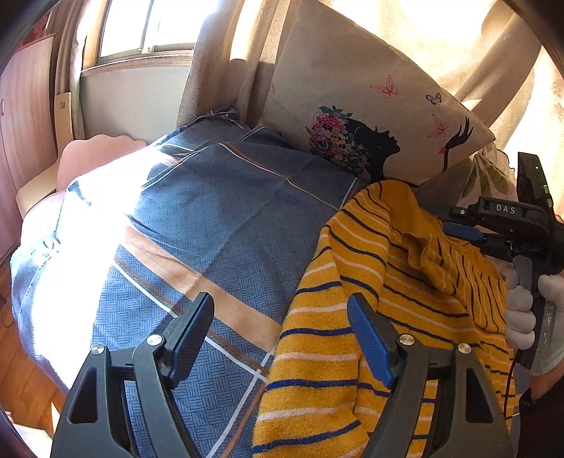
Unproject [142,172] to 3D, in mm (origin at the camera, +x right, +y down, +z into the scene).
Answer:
(-192, -90, 247)

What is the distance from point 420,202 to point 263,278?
43.9 cm

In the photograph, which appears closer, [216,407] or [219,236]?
[216,407]

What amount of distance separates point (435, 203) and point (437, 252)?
0.253m

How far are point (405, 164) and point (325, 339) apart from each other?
0.316 m

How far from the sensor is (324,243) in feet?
0.687

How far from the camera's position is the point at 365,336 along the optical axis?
0.084m

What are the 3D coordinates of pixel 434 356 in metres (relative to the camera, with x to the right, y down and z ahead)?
(0.061, 0.047, 0.060)

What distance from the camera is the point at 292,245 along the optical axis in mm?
234

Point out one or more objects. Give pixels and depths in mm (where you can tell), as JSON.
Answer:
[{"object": "bed", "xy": [212, 226], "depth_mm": 222}, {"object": "yellow sweater", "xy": [353, 338]}]

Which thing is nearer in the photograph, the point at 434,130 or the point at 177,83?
the point at 434,130

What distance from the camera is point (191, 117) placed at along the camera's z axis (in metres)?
0.376

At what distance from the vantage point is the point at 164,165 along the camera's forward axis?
0.863 ft

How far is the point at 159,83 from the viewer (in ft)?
1.561

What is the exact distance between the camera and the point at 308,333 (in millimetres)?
145

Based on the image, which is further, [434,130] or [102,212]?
[434,130]

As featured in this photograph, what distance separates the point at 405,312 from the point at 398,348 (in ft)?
0.560

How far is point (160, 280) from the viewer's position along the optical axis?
0.165 m
